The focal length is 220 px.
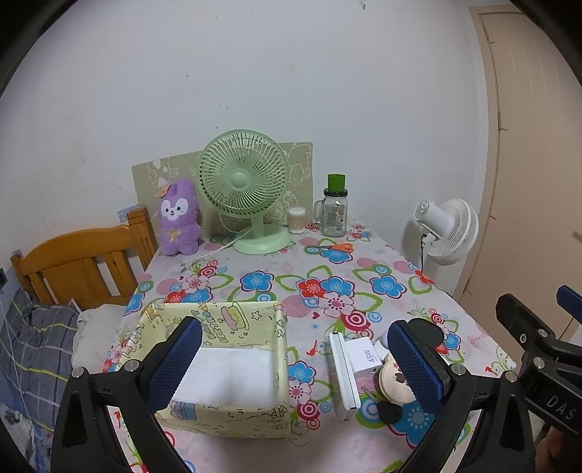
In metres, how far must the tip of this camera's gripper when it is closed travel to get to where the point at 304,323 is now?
0.265

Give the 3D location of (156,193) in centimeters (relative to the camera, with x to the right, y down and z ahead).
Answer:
(-44.2, -20.0, 60.8)

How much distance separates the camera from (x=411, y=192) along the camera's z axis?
0.845 m

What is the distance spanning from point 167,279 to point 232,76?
24.31 inches

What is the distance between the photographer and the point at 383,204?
0.837 m

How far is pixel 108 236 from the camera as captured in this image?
574mm

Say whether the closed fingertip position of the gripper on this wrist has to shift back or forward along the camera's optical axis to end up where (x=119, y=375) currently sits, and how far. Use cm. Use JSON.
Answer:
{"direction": "back", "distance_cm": 7.8}

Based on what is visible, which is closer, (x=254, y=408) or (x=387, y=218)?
(x=254, y=408)

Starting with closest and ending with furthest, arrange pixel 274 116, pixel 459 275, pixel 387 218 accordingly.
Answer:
pixel 274 116 → pixel 387 218 → pixel 459 275

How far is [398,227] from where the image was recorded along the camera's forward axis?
91.2cm

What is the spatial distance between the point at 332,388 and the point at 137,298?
46.5 centimetres

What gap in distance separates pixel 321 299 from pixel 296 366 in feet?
0.529

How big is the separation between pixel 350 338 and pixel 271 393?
0.158 m

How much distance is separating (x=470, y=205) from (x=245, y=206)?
4.063ft

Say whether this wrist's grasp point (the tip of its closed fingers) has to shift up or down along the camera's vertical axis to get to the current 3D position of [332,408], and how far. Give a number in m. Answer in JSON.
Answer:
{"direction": "down", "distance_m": 0.165}

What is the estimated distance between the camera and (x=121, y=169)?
532mm

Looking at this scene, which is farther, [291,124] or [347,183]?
[347,183]

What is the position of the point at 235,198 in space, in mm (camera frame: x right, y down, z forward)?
(-131, -129, 488)

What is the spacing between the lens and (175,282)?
494mm

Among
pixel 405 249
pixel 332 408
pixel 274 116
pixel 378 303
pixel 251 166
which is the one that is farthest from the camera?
pixel 405 249

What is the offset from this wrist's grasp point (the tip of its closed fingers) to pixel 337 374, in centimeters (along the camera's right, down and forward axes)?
(5.5, 11.5, 11.7)

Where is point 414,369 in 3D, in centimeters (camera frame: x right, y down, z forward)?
(5.0, 4.7, 7.3)

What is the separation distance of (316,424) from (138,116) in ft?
2.818

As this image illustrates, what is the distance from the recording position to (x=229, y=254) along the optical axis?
61.1cm

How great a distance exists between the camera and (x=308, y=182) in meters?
0.729

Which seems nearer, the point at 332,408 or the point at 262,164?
the point at 332,408

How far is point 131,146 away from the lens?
510mm
